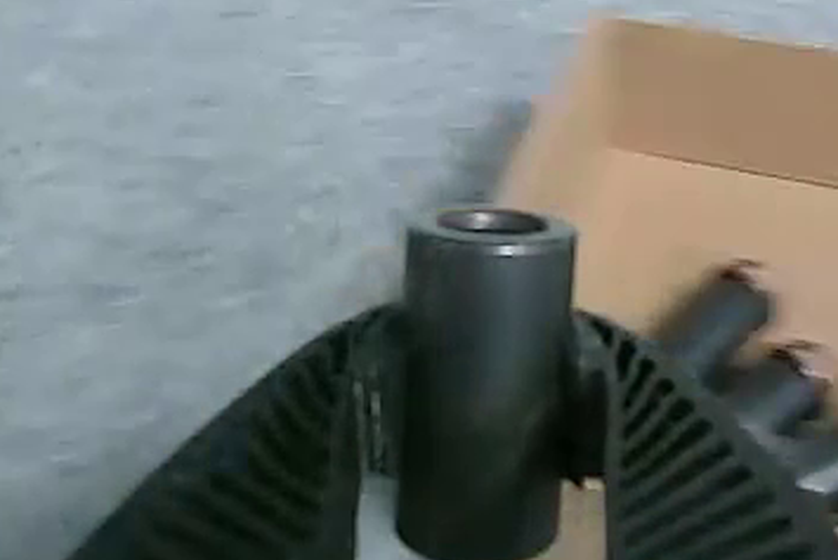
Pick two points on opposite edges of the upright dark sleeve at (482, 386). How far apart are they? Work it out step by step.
Actual size: about 1.9 cm
Edges: (404, 384), (569, 389)
Size in the image = sqrt((569 - 404)^2 + (389 - 384)^2) = 165 px
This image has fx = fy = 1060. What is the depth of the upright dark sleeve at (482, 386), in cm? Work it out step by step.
Distance from the camera = focal length * actual size / size in the image = 1060 * 1.9 / 165 = 12.2 cm
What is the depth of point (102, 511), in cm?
23.2
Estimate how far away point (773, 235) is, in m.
0.31
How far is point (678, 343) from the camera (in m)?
0.25
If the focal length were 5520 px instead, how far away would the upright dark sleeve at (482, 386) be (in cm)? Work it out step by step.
Distance from the camera = focal length * actual size / size in the image = 5520 * 1.9 / 165 = 63.6 cm
